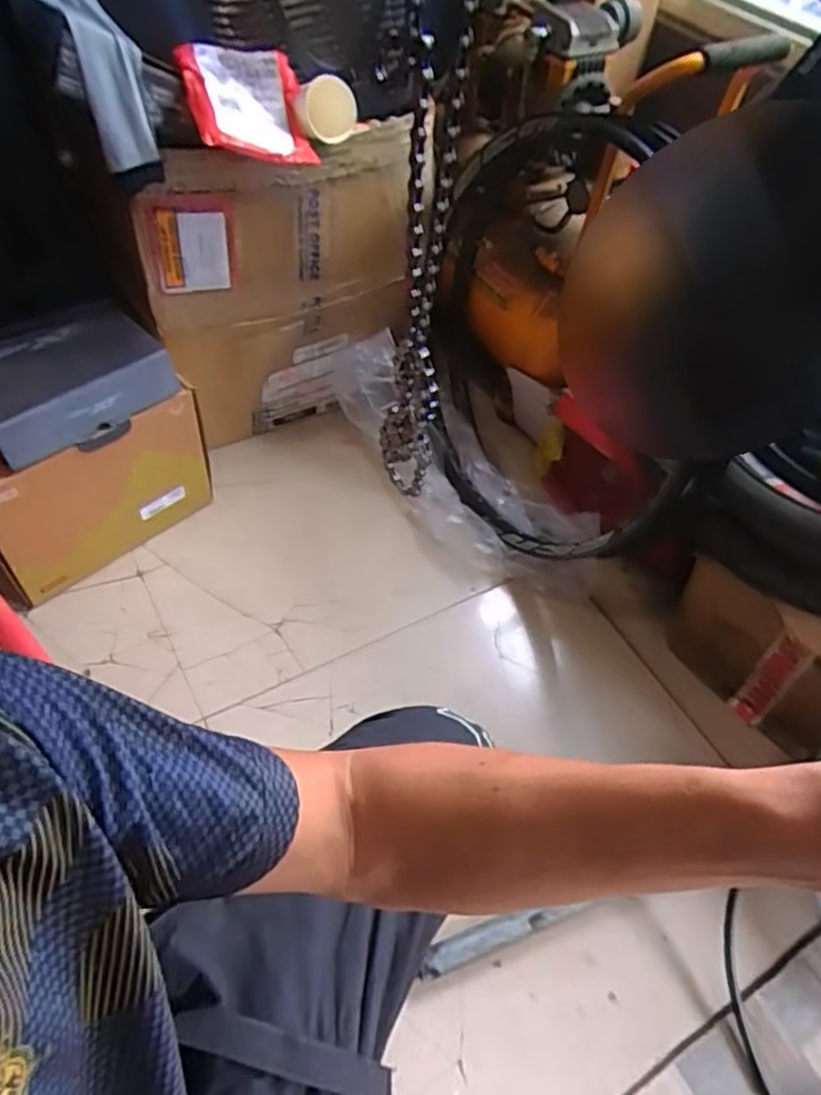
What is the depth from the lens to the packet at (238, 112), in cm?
82.3
